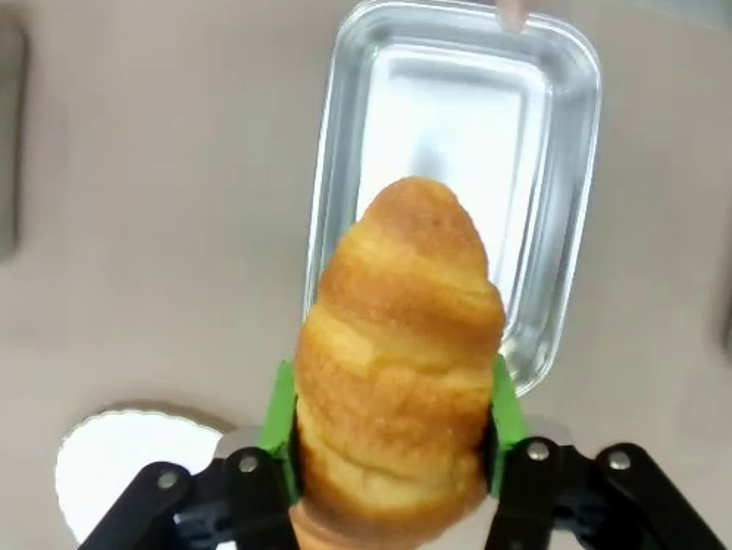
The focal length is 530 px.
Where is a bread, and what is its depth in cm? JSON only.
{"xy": [402, 330], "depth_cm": 12.0}
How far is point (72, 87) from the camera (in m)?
0.298
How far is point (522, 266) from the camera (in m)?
0.299
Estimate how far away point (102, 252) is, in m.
0.318
